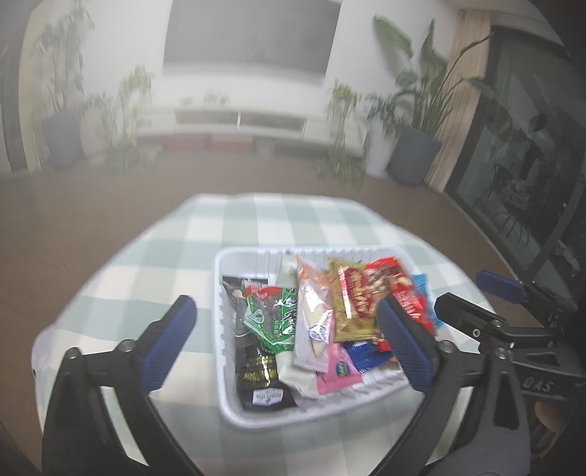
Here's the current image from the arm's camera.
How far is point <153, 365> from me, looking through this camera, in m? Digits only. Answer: 0.062
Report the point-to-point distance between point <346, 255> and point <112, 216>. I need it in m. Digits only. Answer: 1.214
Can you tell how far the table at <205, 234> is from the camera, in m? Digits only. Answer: 0.308
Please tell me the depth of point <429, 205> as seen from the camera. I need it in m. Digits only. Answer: 1.738
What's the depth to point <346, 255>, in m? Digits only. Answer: 0.292
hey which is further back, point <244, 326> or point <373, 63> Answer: point <373, 63>
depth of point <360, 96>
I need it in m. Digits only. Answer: 1.606
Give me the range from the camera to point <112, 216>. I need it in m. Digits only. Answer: 0.948
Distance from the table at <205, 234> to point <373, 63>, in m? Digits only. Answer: 2.103
